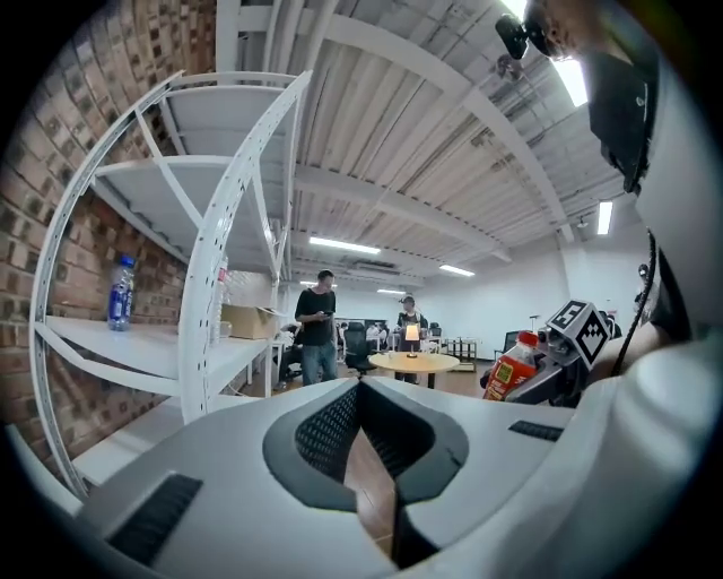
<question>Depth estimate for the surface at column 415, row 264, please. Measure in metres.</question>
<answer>4.245 metres</answer>
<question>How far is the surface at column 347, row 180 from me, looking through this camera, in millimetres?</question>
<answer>1961 millimetres</answer>
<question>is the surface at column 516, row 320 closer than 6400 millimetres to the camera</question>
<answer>Yes</answer>
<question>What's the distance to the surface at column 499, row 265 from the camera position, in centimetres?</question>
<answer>390.3 centimetres</answer>
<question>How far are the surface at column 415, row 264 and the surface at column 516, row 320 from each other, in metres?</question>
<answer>3.018 metres</answer>
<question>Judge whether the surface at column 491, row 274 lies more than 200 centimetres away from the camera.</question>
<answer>Yes</answer>
